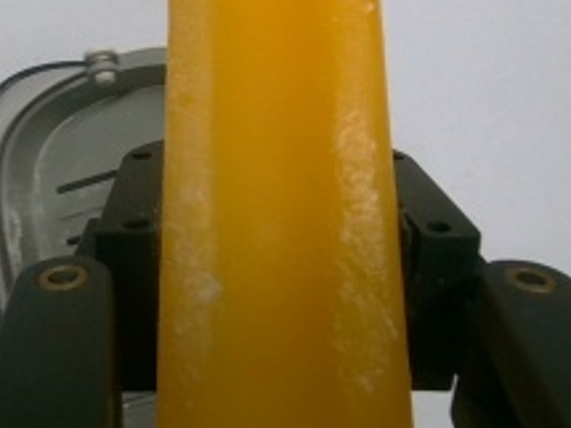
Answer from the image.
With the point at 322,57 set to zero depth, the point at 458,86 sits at 16.1 centimetres.
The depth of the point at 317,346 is 7.4 centimetres.
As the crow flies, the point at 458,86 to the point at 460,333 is 17.7 centimetres.
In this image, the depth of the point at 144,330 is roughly 8.3 centimetres.
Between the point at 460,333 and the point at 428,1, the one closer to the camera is the point at 460,333.
